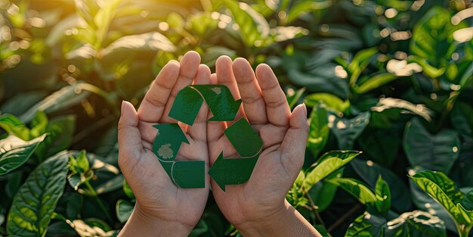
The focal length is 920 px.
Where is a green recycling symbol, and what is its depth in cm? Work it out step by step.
Pixel: (232, 133)
Opposite edges: (177, 95), (237, 184)
Size in the image = sqrt((237 - 177)^2 + (184 - 95)^2) = 107 px
Real size: about 11.9 cm
Distance from the camera = focal length * real size / size in the image = 920 * 11.9 / 107 = 102.3 cm
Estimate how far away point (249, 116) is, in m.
1.037
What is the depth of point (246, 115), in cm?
103.9
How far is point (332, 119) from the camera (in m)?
1.137
